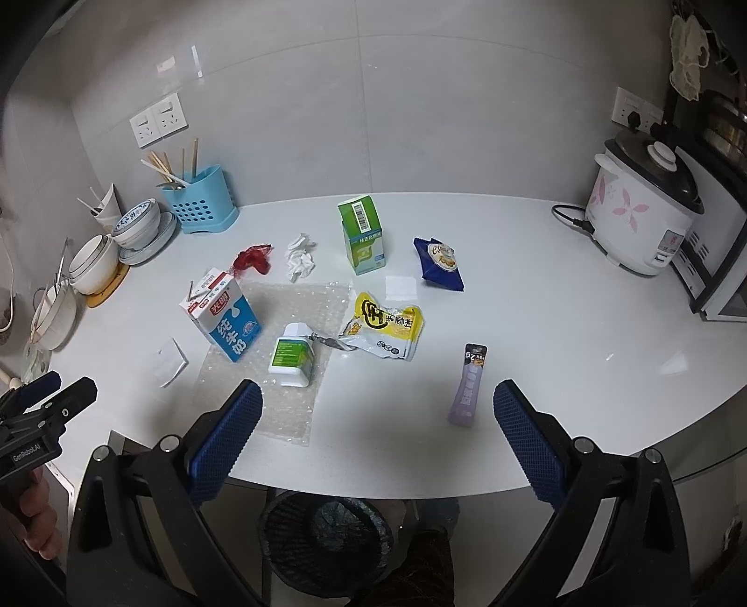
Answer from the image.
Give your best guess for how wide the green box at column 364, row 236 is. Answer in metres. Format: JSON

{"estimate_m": 0.053}

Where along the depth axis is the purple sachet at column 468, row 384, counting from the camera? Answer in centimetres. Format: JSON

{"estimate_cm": 31.1}

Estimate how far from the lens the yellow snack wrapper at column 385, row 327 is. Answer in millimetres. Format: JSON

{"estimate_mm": 358}

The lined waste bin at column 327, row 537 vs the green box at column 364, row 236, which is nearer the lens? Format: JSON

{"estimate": "green box"}

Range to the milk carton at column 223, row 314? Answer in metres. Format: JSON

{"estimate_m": 0.294}

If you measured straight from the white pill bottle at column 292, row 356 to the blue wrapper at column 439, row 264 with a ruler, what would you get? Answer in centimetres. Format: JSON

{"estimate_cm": 22.5}

